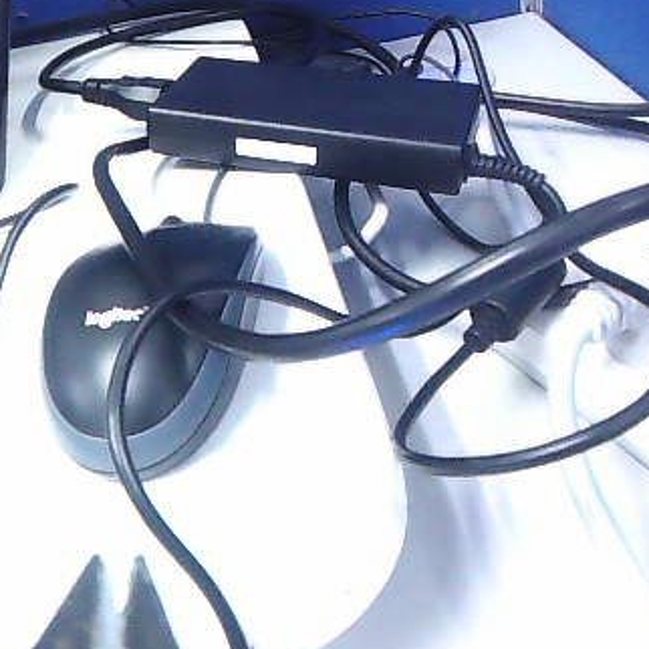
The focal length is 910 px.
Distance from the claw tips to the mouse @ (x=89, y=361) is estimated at 162 millimeters.
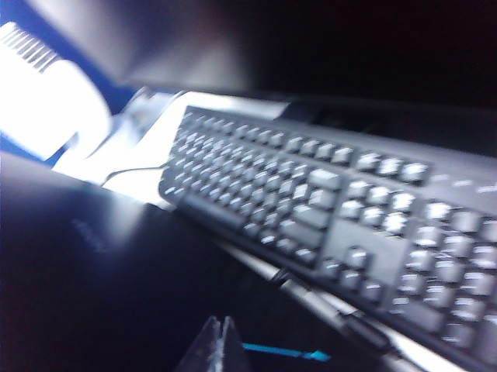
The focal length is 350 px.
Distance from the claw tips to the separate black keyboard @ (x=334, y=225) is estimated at 216 millimeters.
